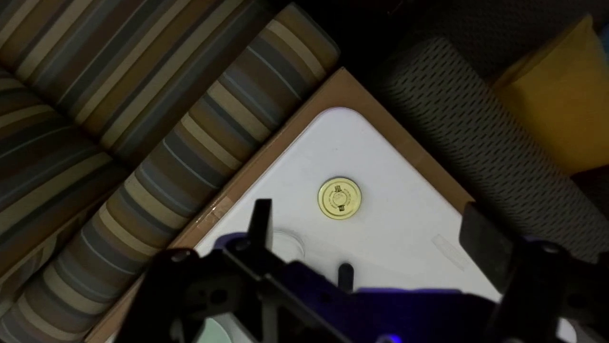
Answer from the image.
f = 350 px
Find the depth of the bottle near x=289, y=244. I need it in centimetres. ~53.9cm
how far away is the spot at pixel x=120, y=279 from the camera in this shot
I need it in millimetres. ~589mm
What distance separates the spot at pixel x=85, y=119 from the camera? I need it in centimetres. ~73.8cm
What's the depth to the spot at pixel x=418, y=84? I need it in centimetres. ~56.8cm
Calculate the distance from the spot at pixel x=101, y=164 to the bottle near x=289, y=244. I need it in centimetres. ~42.3cm
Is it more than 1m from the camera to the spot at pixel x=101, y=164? No
